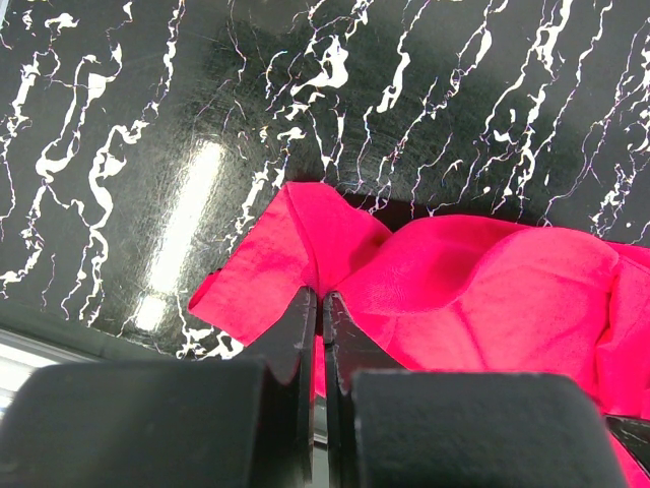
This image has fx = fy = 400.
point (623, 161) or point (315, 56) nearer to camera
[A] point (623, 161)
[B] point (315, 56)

B

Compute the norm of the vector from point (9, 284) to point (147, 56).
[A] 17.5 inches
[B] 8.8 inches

B

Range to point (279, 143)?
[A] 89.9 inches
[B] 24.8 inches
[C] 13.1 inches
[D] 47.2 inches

C

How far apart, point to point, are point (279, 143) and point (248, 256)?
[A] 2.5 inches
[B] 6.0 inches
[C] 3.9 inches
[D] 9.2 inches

C

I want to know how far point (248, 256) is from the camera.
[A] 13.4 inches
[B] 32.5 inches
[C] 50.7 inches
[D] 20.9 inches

A

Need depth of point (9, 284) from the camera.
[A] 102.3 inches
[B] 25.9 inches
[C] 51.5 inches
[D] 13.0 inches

D

